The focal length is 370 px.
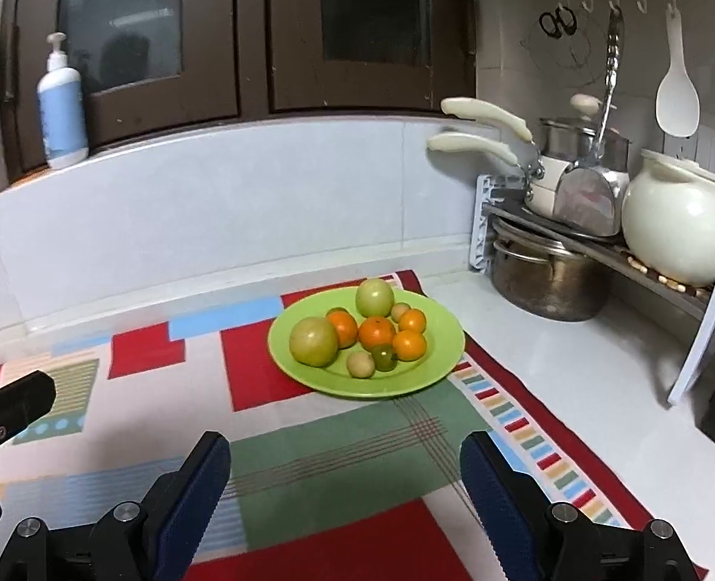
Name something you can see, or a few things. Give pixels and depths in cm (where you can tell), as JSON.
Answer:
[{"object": "patchwork cloth", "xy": [339, 551], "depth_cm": 20.7}, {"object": "white ceramic pot", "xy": [677, 225]}, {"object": "small green fruit", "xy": [386, 358], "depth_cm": 37.7}, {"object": "green plate", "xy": [437, 364], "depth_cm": 36.9}, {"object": "pot rack", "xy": [603, 253], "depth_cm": 37.2}]

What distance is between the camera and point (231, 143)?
421 mm

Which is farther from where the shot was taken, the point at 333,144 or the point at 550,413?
the point at 333,144

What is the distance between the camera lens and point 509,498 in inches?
2.88

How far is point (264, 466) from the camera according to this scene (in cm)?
27.3

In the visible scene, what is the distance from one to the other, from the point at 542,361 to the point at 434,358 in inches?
5.46

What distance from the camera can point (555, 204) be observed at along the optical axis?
0.437 metres

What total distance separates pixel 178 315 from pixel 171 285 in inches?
1.68

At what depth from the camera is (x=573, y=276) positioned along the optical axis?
443 millimetres

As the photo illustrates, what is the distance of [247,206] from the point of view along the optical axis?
0.463m

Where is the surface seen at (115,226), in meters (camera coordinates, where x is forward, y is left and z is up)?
(0.398, 0.304, 0.090)

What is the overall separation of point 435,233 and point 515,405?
332 millimetres

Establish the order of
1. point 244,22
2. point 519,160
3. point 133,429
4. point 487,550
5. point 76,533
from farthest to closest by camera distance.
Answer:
1. point 519,160
2. point 244,22
3. point 133,429
4. point 487,550
5. point 76,533

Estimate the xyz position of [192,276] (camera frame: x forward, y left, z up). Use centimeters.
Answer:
(46.9, 22.1, 2.2)

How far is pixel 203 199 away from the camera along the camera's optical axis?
43.5 centimetres

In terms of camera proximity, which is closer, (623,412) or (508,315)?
(623,412)

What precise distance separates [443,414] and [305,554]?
0.179 metres

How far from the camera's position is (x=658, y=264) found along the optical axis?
30.7cm
